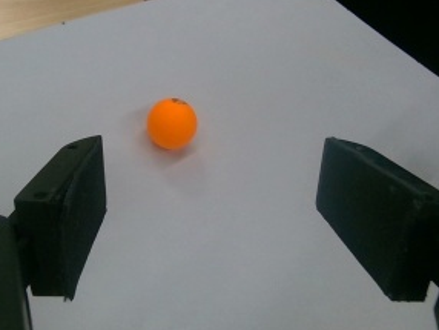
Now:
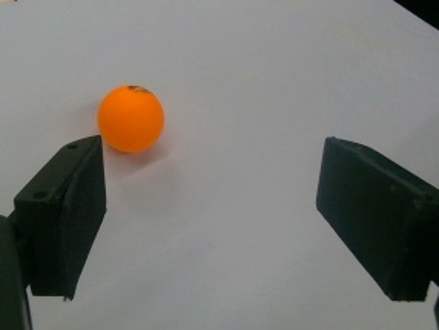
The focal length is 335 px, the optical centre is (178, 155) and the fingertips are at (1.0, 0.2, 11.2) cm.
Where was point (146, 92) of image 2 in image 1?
[184, 103]
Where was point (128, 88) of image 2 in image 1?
[171, 100]
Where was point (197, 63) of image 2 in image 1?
[214, 77]
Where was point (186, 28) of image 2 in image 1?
[203, 47]
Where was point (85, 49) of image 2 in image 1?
[124, 66]
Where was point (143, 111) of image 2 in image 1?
[183, 118]
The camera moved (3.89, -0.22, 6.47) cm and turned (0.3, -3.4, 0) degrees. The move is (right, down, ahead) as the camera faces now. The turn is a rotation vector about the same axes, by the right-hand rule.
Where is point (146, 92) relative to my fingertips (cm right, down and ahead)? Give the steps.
In image 1: (184, 103)
Lens distortion: small
Without the rotation = (184, 103) rotated by (-0.3, 3.4, 0) degrees = (204, 105)
Disparity in x = 204 - 146 = 58 px
Pixels from centre = 204 - 178 = 26 px
Depth = (focal length · move right - pixels from centre · move ahead) / disparity = (335 · 3.89 - 26 · 6.47) / 58 = (1303.15 - 168.22) / 58 = 1134.93 / 58 = 19.6 cm
Right of the camera = (x - centre x) · depth / focal length = (146 - 178) · 19.6 / 335 = -1.9 cm
Down from the camera = (y - centre y) · depth / focal length = (92 - 155) · 19.6 / 335 = -3.7 cm
From the fingertips = (right, down, depth) - fingertips = (-1.9, -3.7, 19.6) - (1.0, 0.2, 11.2) = (-2.9, -3.9, 8.4) cm
If I closed now, would that point be between the fingertips? no
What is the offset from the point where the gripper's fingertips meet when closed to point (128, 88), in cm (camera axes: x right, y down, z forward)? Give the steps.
In image 1: (171, 100)
Lens distortion: small
Without the rotation = (171, 100) rotated by (-0.3, 3.4, 0) degrees = (191, 102)
Disparity in x = 191 - 128 = 63 px
Pixels from centre = 191 - 178 = 13 px
Depth = (focal length · move right - pixels from centre · move ahead) / disparity = (335 · 3.89 - 13 · 6.47) / 63 = (1303.15 - 84.11) / 63 = 1219.04 / 63 = 19.3 cm
Right of the camera = (x - centre x) · depth / focal length = (128 - 178) · 19.3 / 335 = -2.9 cm
Down from the camera = (y - centre y) · depth / focal length = (88 - 155) · 19.3 / 335 = -3.9 cm
From the fingertips = (right, down, depth) - fingertips = (-2.9, -3.9, 19.3) - (1.0, 0.2, 11.2) = (-3.9, -4.1, 8.1) cm
If I closed now, would that point be between the fingertips? no
